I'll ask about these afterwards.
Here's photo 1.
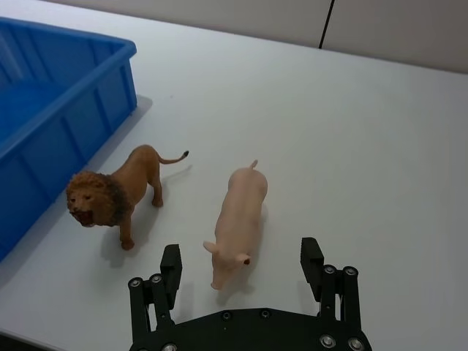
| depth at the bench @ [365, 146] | 32 centimetres |
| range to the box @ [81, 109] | 25 centimetres |
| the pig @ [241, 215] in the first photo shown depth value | 20 centimetres |
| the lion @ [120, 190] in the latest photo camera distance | 19 centimetres |
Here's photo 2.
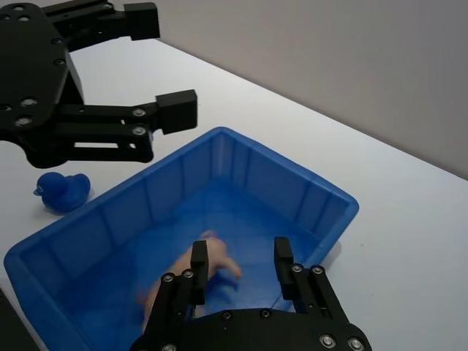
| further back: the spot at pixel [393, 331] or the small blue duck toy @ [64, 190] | the small blue duck toy @ [64, 190] |
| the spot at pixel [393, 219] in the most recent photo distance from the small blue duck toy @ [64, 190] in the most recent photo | 38 centimetres |
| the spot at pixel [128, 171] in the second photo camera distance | 38 centimetres |
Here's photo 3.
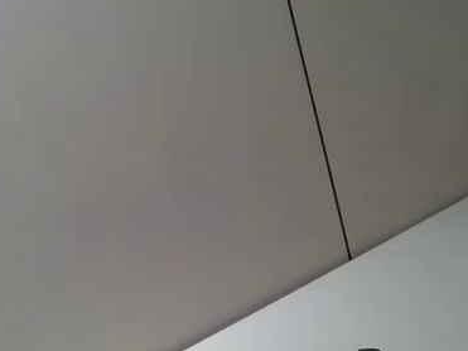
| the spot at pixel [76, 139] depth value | 48 centimetres |
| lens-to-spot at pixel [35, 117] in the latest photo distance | 46 centimetres |
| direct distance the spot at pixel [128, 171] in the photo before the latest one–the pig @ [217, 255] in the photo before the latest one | 18 centimetres |
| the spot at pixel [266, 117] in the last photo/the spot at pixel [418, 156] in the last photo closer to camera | the spot at pixel [266, 117] in the last photo |
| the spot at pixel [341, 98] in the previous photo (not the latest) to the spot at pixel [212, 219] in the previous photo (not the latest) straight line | 32 centimetres |
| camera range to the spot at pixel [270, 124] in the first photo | 34 centimetres |
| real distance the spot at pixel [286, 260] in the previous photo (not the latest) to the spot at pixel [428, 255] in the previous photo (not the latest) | 25 centimetres |
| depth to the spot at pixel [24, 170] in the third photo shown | 46 centimetres |
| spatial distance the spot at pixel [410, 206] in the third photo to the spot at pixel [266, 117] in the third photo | 27 centimetres |
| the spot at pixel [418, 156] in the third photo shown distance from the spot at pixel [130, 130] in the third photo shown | 41 centimetres |
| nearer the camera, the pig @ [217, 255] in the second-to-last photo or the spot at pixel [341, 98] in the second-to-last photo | the pig @ [217, 255] in the second-to-last photo |
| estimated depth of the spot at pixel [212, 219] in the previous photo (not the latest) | 33 centimetres |
